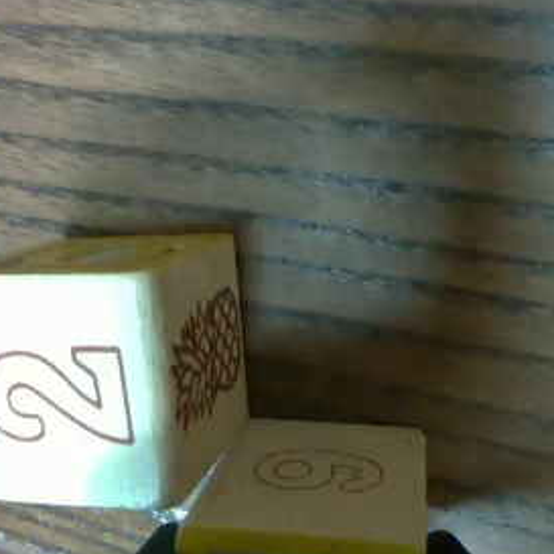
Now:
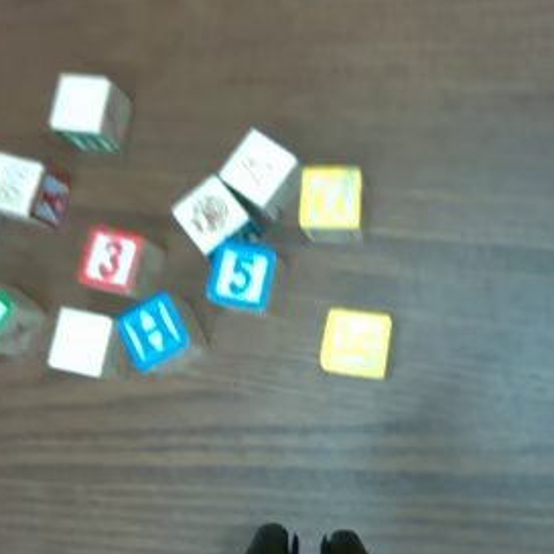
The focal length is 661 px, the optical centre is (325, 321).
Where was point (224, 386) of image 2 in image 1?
out of view
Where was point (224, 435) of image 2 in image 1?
out of view
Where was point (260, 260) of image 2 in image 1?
out of view
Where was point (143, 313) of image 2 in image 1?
out of view
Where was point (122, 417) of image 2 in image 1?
out of view
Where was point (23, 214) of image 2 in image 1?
out of view
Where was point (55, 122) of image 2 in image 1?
out of view
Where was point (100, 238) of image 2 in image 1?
out of view
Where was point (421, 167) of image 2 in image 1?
out of view
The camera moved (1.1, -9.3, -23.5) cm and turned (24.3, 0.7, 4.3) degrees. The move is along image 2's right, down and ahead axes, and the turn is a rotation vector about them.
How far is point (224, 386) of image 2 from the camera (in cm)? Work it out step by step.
Match in image 1: out of view, so can't triangulate
Estimated depth ≈ 35.0 cm
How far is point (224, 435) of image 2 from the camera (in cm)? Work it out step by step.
Match in image 1: out of view, so can't triangulate
Estimated depth ≈ 34.6 cm
